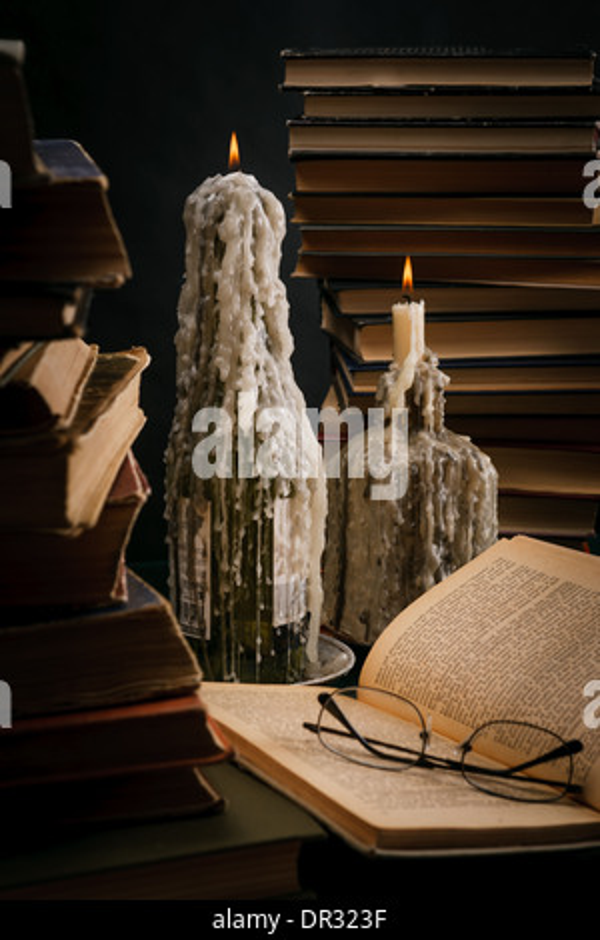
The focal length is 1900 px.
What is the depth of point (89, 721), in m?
0.865
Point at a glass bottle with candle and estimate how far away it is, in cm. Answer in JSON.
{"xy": [243, 447], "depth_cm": 106.7}
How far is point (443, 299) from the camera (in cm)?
130.1
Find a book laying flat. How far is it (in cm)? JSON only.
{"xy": [443, 175], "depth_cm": 127.8}
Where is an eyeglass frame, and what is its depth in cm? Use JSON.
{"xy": [461, 749], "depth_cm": 98.7}
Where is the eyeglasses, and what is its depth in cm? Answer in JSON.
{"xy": [411, 739], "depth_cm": 100.1}
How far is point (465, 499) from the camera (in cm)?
113.2
